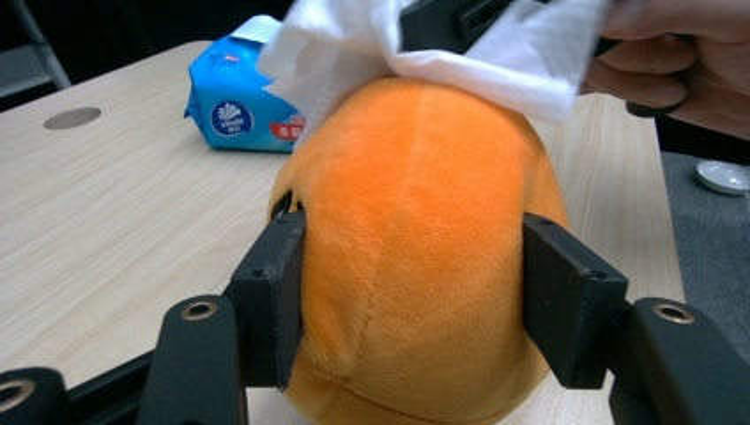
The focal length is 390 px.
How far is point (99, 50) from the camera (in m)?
1.690
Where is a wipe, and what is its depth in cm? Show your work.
Position in the image: (335, 48)
Edges: (260, 69), (584, 69)
Span in the image = 584 − 260 = 324 px
True span ≈ 11.3 cm
Depth = focal length × true span / span in the image = 390 × 11.3 / 324 = 13.6 cm
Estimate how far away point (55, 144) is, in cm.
34.2
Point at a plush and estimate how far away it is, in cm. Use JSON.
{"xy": [420, 172], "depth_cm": 8.3}
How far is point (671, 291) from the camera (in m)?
0.200
